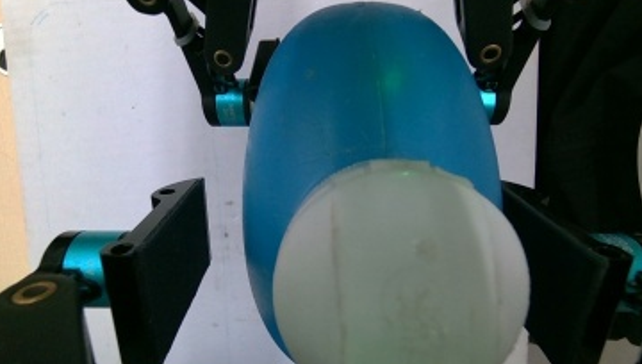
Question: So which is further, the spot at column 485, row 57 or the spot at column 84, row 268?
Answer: The spot at column 485, row 57

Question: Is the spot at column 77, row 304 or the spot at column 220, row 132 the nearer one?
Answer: The spot at column 77, row 304

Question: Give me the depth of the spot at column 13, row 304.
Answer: 5.9 centimeters

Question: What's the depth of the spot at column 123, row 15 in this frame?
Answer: 36.5 centimeters

